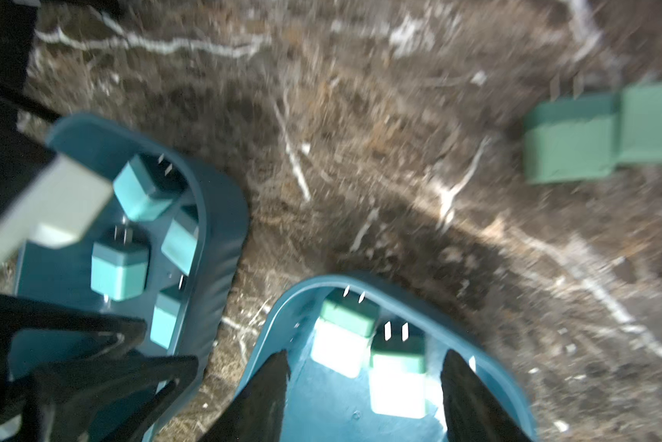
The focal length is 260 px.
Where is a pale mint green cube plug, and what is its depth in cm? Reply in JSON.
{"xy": [120, 262], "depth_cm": 23.5}
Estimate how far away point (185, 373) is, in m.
0.14
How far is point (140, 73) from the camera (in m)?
0.26
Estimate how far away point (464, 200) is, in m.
0.20
